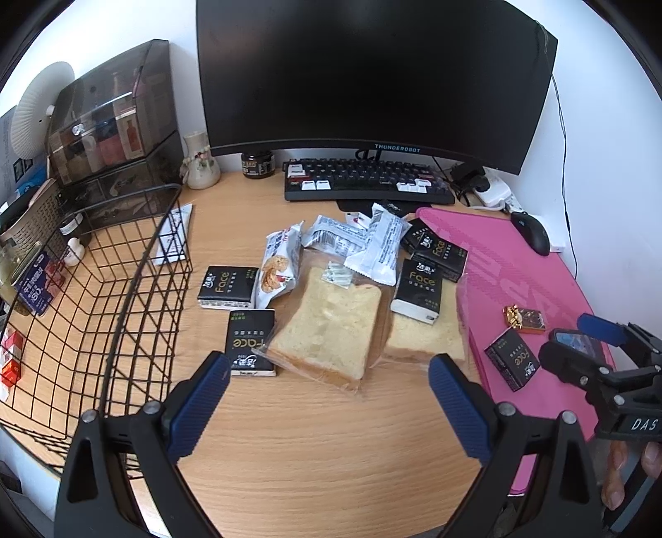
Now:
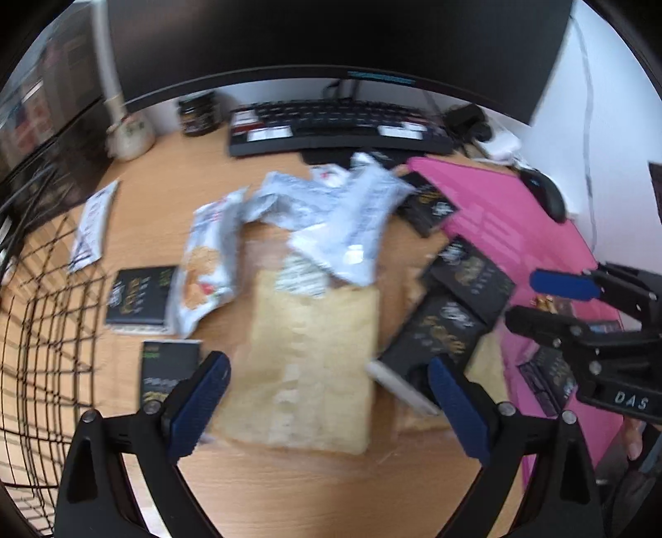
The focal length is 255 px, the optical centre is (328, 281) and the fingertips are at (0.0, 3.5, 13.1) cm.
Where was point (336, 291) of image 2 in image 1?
[356, 285]
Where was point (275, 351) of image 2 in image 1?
[316, 311]
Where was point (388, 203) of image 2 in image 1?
[398, 236]
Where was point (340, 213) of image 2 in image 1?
[373, 244]
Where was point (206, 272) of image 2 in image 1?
[280, 270]
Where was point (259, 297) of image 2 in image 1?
[310, 280]
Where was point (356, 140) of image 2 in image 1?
[378, 194]
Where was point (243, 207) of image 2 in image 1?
[301, 235]
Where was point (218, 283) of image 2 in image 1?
[287, 276]
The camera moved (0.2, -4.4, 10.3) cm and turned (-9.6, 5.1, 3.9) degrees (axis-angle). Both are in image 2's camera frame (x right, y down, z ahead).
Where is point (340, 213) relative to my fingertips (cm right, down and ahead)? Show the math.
Match in image 1: (373, 244)
Lens distortion: small
Corrected for the turn = (373, 244) rotated by (9.6, -5.1, -3.9) degrees = (347, 197)
Disparity in y = 197 − 213 = -16 px
Pixels from centre = 197 − 281 = -84 px
Depth = (focal length × move down − pixels from centre × move ahead) ÷ disparity = (255 × (-4.4) − (-84) × 10.3) ÷ (-16) = (-1122 − (-865.2)) ÷ (-16) = -256.8 ÷ (-16) = 16.1 cm
Right of the camera = (x − centre x) × depth ÷ focal length = (340 − 328) × 16.1 ÷ 255 = 0.8 cm
Down from the camera = (y − centre y) × depth ÷ focal length = (213 − 281) × 16.1 ÷ 255 = -4.3 cm
Offset = (right, down, depth) − fingertips = (0.8, -4.3, 16.1) − (0.0, 3.5, 13.1) = (0.8, -7.8, 3.0) cm
Between the fingers? no
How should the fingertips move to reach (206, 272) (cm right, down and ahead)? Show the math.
Match in image 1: (280, 270)
Lens distortion: too large to triangulate
Depth by eye ≈ 14.4 cm
Right of the camera ≈ -7.5 cm
Down from the camera ≈ -0.5 cm
Offset = (right, down, depth) − fingertips = (-7.5, -0.5, 14.4) − (0.0, 3.5, 13.1) = (-7.5, -4.0, 1.3) cm
Between the fingers? no
